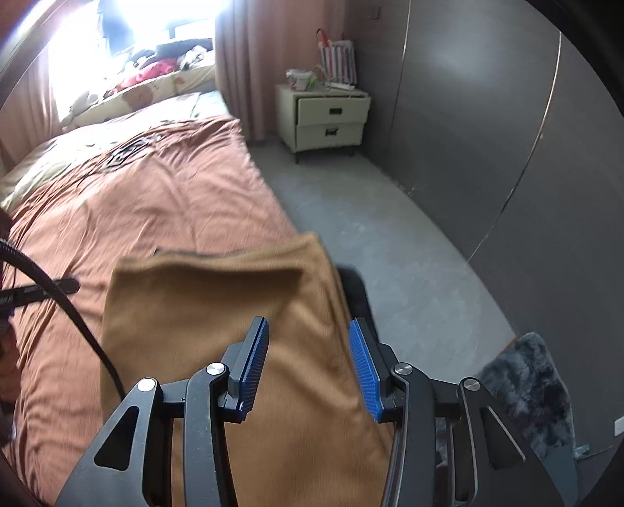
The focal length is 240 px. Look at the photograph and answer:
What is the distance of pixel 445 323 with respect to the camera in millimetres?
846

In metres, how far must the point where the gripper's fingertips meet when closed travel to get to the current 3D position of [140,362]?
0.191

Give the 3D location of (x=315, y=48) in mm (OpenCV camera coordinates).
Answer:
(37, -1309, 1100)

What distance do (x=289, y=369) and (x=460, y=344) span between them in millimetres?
861

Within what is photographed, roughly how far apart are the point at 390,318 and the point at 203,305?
0.764 metres

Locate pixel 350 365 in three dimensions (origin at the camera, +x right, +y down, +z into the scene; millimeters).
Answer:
(37, 95, 211)

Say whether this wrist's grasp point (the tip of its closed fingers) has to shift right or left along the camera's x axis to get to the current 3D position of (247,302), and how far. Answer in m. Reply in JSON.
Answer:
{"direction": "left", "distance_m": 0.063}

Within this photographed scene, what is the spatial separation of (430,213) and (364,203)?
363mm

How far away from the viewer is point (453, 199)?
1006mm

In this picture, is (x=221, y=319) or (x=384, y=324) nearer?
(x=221, y=319)

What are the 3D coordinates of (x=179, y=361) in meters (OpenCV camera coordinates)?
(-0.123, 0.094, 0.198)

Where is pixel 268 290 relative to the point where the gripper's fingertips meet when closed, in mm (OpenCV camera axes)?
(-42, -8, 117)

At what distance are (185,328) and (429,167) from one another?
1241 mm

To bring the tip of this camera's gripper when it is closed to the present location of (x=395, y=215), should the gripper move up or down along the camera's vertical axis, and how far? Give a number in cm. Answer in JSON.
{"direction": "up", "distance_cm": 27.8}

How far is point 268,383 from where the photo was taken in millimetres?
201

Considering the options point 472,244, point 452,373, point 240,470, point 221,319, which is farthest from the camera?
point 472,244

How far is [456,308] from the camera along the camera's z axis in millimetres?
886

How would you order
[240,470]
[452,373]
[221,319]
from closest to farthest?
1. [240,470]
2. [221,319]
3. [452,373]

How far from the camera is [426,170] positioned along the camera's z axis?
109.7 cm

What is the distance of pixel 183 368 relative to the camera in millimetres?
194

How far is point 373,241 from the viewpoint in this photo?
107.6 centimetres

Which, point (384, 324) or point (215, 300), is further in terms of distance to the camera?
point (384, 324)

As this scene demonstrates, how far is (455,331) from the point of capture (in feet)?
2.697

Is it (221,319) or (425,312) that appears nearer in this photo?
(221,319)

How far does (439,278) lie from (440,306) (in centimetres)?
14.4

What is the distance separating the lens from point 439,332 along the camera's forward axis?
0.822m

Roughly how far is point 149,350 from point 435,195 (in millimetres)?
1281
